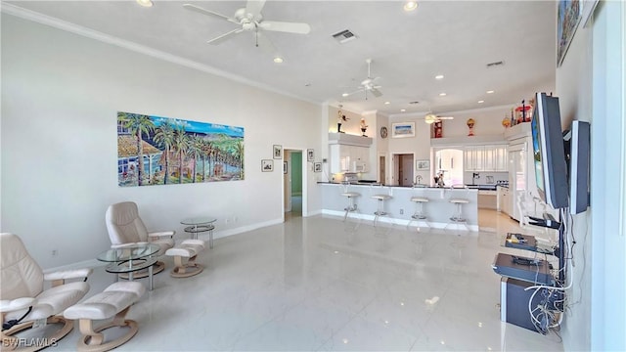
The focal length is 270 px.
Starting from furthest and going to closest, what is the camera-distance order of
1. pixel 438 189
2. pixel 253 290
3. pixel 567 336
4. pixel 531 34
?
pixel 438 189, pixel 531 34, pixel 253 290, pixel 567 336

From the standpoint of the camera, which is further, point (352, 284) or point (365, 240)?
point (365, 240)

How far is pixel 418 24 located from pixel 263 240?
483cm

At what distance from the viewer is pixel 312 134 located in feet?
28.2

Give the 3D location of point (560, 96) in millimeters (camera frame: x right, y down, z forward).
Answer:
(2545, -818, 2746)

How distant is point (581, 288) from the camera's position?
1841 millimetres

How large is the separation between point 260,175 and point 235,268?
10.1 feet

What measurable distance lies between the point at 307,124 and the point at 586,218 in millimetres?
7174

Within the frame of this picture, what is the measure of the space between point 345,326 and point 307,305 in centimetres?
55

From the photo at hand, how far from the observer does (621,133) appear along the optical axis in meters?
1.23

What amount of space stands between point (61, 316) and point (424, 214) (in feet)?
23.2

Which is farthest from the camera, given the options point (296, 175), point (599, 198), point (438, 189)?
point (296, 175)

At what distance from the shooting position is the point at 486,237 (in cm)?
597

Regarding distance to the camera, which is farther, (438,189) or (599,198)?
(438,189)

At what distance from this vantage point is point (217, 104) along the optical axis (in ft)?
19.4

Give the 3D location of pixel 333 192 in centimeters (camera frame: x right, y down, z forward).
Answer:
(66, 53, 876)

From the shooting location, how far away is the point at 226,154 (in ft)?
19.9

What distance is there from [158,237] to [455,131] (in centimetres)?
1043

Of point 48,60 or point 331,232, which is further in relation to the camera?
point 331,232

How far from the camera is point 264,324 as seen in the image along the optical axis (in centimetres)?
272

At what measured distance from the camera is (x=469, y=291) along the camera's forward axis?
341 centimetres

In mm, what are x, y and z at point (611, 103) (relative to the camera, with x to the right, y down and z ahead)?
(1443, -352, 1292)

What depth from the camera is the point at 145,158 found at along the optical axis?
4770 mm
